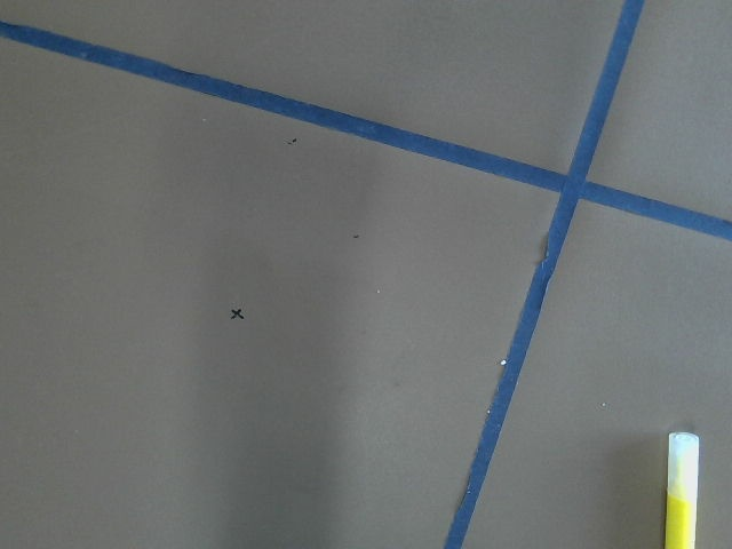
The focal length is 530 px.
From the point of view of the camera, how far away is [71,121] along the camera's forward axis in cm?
30.6

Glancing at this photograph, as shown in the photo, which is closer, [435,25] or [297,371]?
[435,25]

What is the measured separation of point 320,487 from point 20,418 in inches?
7.61

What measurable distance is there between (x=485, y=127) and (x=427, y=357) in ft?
0.445

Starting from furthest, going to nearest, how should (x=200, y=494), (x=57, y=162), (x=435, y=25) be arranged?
(x=200, y=494), (x=57, y=162), (x=435, y=25)

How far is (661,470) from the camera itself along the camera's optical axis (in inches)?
12.33

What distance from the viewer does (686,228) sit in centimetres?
29.5

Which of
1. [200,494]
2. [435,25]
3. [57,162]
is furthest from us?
[200,494]

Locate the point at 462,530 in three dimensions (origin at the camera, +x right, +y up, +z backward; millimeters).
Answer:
(58, -158, -324)

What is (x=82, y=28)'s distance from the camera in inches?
11.79

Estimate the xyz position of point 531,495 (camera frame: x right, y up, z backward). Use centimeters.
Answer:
(9.9, -13.5, -31.9)

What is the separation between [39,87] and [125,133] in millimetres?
56

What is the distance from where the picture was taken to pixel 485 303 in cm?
30.6

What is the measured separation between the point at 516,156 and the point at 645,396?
159 mm

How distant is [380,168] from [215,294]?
12.2 centimetres

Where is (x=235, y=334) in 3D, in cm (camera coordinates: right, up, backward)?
(-7.9, -3.7, -31.6)

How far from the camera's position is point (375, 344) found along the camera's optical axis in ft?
1.026

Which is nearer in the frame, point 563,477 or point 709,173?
point 709,173

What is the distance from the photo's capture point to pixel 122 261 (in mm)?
314

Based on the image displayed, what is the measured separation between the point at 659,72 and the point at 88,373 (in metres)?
0.373

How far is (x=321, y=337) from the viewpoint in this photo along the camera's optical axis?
12.36 inches

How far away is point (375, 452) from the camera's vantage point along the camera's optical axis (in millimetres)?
321

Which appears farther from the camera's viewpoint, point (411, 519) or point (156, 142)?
point (411, 519)
